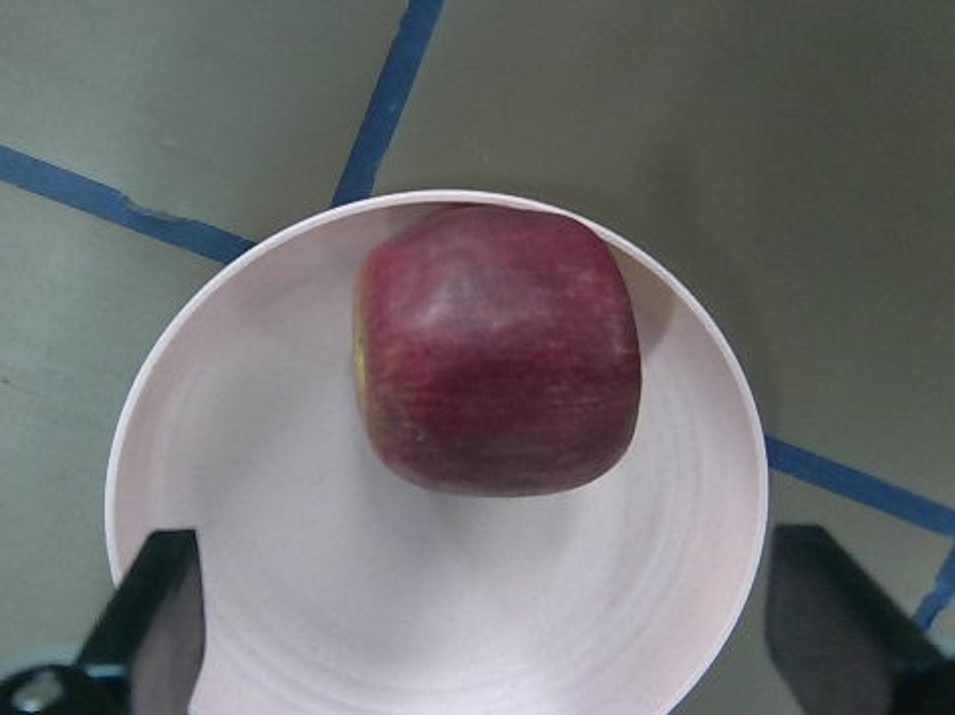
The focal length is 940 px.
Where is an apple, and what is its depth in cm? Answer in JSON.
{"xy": [498, 353], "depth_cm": 21.5}
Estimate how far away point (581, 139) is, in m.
0.282
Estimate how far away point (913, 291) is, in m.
0.299
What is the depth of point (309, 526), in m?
0.300
